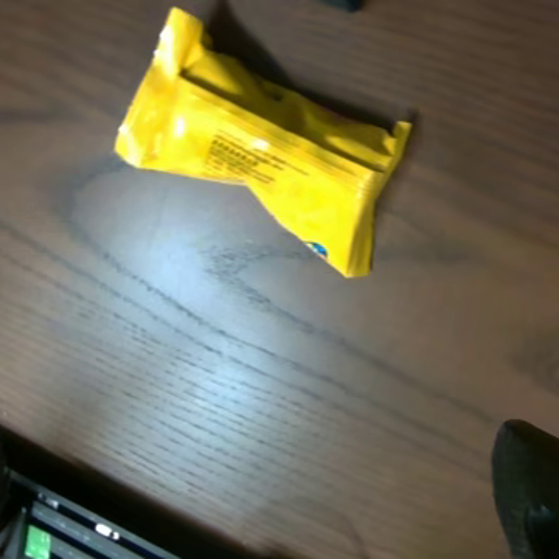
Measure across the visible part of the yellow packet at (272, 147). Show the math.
Physical span ≈ 10.4 cm
Edge pixels: (142, 83), (374, 198)
Span in pixels = √((374 - 142)² + (198 - 83)²) = 259 px
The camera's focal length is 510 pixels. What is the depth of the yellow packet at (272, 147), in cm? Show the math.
Distance = focal length × physical span / span in pixels = 510 × 10.4 / 259 = 20.5 cm
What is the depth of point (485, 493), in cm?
23.3
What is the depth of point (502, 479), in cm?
9.2
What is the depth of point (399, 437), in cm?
23.8
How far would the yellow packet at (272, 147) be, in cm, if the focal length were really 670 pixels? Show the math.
Distance = focal length × physical span / span in pixels = 670 × 10.4 / 259 = 26.9 cm
